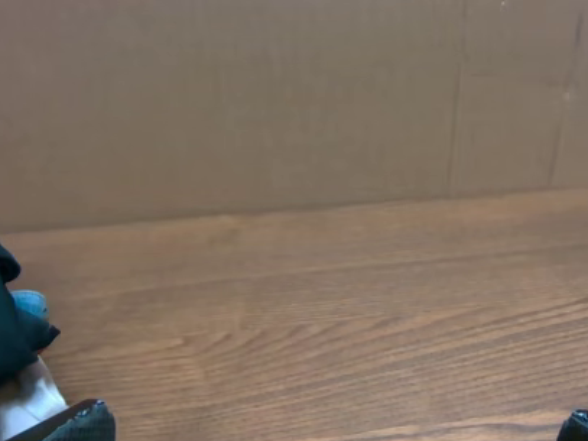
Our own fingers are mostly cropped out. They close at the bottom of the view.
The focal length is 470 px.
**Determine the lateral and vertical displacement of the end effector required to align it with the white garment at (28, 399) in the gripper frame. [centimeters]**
left by 19.3 centimetres, down by 13.1 centimetres

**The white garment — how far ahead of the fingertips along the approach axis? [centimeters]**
approx. 14.9 centimetres

